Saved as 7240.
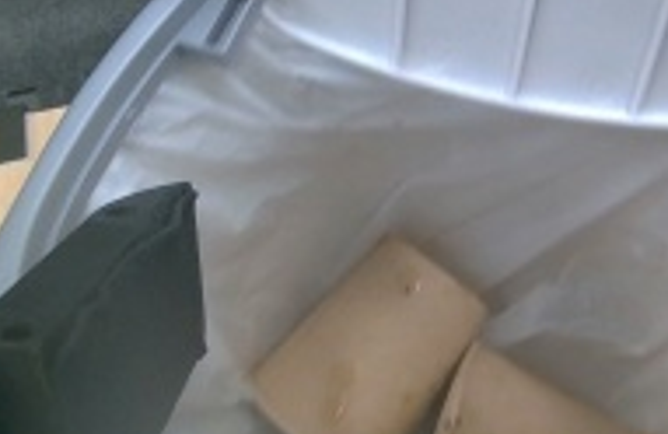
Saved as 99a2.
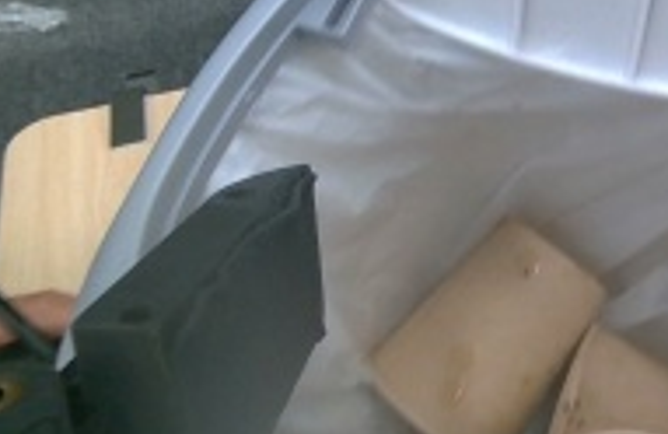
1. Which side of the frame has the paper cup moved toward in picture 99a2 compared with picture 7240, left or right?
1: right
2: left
1
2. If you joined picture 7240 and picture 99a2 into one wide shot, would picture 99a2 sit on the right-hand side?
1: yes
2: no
2
